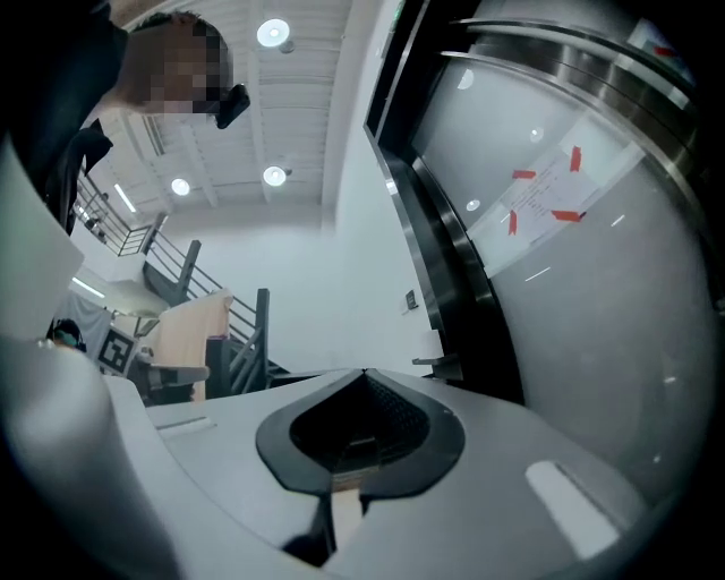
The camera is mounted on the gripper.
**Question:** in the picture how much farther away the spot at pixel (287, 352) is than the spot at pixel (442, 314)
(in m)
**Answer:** 2.66 metres.

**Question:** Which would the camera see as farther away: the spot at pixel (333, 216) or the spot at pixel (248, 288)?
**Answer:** The spot at pixel (333, 216).

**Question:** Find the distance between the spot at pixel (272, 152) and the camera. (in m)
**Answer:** 3.65 metres.

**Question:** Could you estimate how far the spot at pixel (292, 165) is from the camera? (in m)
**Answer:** 4.14 metres.

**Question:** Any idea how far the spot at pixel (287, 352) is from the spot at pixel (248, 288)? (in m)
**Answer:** 1.77 metres.

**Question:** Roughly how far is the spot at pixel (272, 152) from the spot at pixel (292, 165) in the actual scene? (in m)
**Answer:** 0.69 metres.

